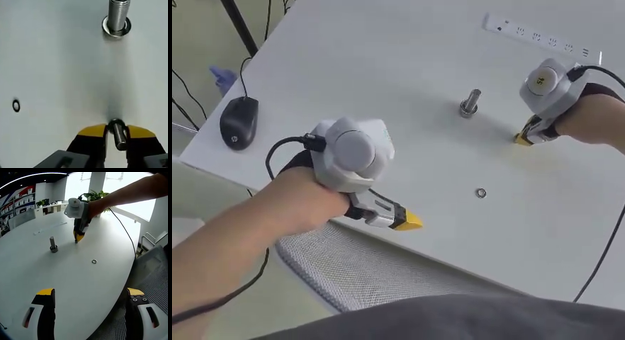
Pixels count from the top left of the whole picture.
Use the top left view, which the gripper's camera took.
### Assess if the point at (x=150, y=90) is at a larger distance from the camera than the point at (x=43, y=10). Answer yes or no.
No.

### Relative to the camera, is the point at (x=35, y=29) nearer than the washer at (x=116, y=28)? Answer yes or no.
No.

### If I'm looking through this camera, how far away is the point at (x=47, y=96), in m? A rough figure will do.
0.15 m.

